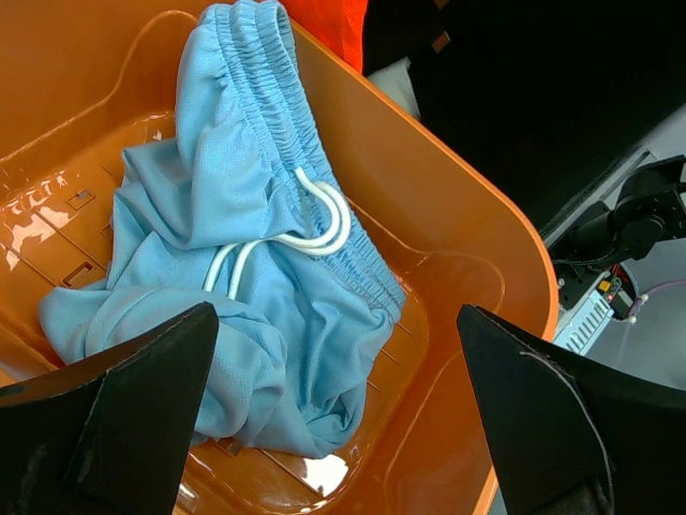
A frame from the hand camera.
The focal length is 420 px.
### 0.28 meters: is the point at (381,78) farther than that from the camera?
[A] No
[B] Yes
B

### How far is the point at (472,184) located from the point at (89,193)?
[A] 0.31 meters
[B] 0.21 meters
A

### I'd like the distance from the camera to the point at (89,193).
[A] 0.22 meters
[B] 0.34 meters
B

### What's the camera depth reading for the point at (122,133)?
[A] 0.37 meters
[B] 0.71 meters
A

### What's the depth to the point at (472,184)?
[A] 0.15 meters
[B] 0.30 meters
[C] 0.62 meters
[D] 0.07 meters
B

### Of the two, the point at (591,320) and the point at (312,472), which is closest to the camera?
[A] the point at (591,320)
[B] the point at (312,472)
B

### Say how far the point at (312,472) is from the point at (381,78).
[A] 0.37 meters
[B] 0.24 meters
A

